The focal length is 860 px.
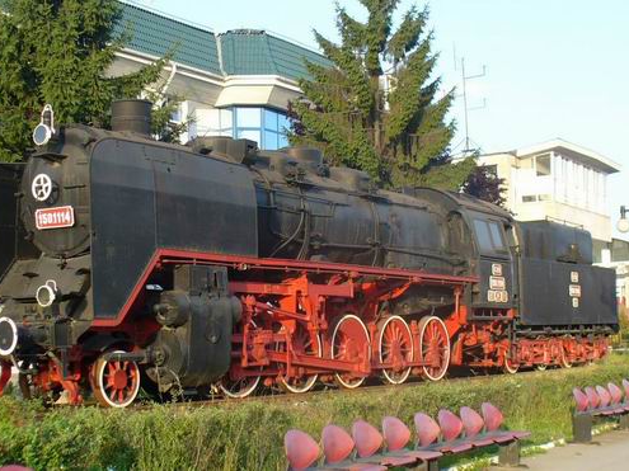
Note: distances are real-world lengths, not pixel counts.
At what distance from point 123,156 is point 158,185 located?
2.12 feet

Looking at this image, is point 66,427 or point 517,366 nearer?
point 66,427

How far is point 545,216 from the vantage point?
199 ft

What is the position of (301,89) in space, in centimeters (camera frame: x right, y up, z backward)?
(-44, 510, -3000)

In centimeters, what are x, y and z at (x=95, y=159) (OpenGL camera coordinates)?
(-290, 101, -1134)

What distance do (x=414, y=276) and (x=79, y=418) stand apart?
11.4m

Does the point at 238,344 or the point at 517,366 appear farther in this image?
the point at 517,366

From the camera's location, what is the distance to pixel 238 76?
31365mm

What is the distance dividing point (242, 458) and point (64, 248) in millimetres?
5180

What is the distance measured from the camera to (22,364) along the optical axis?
12.0 meters

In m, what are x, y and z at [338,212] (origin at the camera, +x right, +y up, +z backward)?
(0.46, 0.44, -16.40)

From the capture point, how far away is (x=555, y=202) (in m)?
62.6

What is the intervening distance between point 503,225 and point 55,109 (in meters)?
11.6

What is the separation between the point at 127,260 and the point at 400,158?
756 inches

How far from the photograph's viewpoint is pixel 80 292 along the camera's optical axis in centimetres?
1123

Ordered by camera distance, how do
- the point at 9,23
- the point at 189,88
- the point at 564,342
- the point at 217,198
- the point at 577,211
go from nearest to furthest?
the point at 217,198
the point at 9,23
the point at 564,342
the point at 189,88
the point at 577,211

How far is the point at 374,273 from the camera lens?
53.7 ft

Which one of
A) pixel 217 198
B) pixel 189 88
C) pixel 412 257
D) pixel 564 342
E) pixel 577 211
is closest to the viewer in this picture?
pixel 217 198

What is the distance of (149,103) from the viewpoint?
44.7ft

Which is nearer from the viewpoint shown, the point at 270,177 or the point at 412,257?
the point at 270,177

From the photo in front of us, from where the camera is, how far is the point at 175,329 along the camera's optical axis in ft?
39.2

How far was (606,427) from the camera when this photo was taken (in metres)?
14.9

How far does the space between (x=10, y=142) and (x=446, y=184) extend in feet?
58.7
